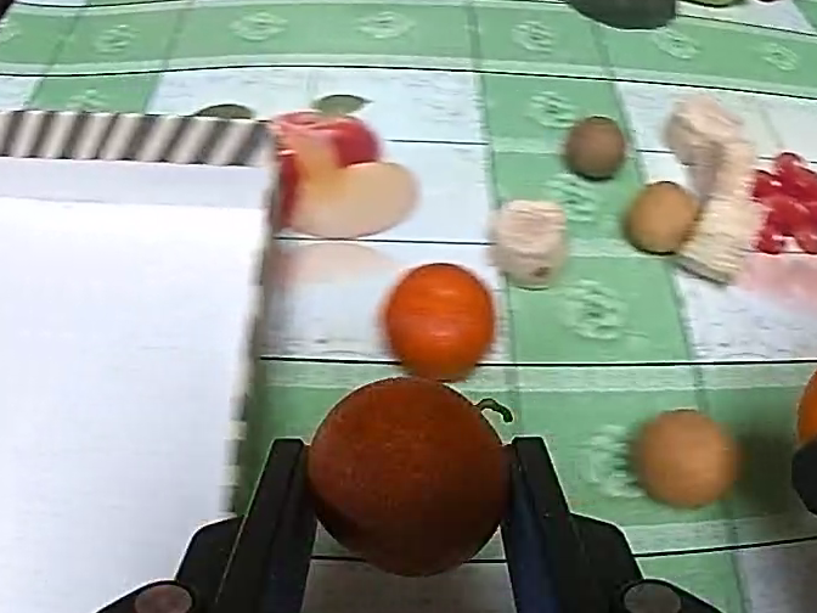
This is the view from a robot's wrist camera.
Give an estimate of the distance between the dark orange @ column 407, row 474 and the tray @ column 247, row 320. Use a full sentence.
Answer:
The distance of the dark orange from the tray is about 92 mm.
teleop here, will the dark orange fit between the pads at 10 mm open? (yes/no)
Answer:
No
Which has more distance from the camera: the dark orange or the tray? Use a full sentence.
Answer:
In terms of distance to the camera, between the tray and the dark orange the larger belongs to the tray.
